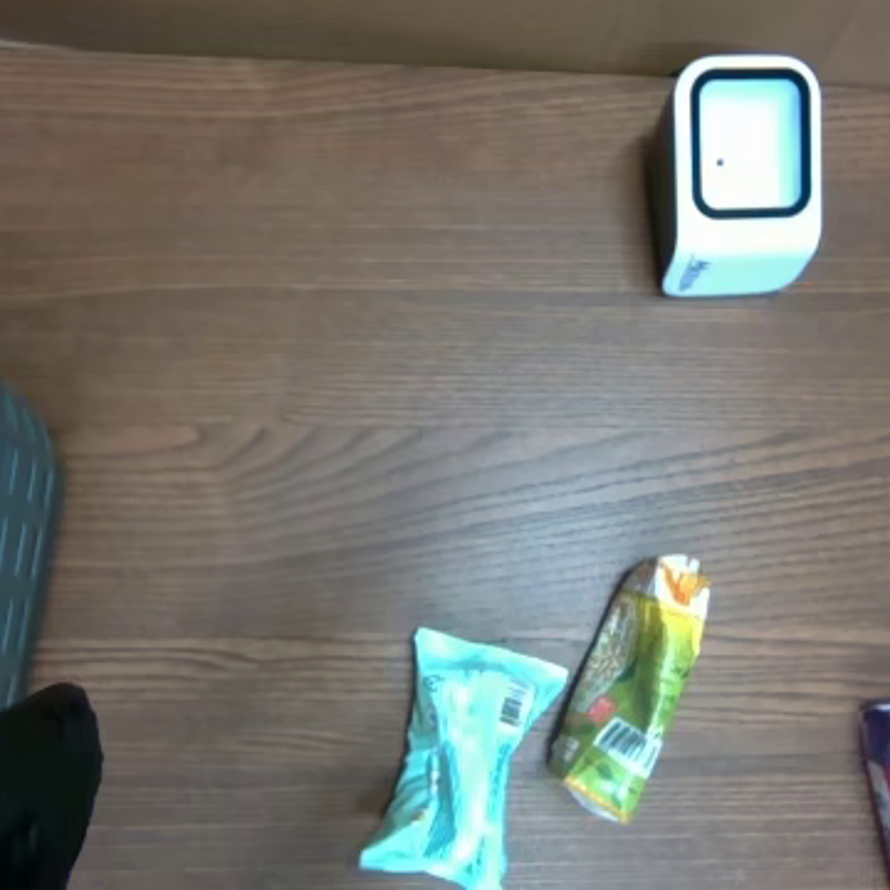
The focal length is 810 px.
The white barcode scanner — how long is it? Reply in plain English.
I'd guess 14.0 centimeters.
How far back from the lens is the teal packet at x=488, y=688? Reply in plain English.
About 43.2 centimeters.
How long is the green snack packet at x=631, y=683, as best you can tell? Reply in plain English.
Probably 13.5 centimeters.
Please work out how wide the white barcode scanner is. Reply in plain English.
The white barcode scanner: about 10.0 centimeters.
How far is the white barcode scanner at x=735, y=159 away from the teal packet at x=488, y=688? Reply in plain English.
About 33.2 centimeters, straight-line.
